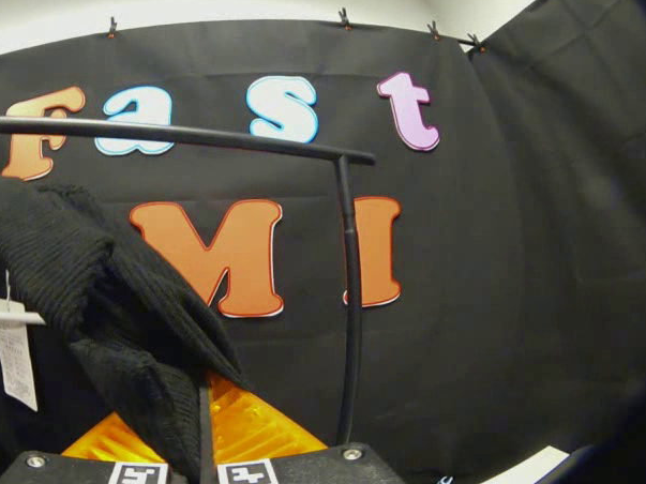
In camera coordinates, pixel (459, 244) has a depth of 99 centimeters.
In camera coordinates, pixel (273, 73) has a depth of 93 centimeters.
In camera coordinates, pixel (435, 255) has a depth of 96 centimeters.
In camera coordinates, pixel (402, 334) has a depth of 91 centimeters.
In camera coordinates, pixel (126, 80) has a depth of 82 centimeters.
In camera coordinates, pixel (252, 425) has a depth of 10 centimeters.
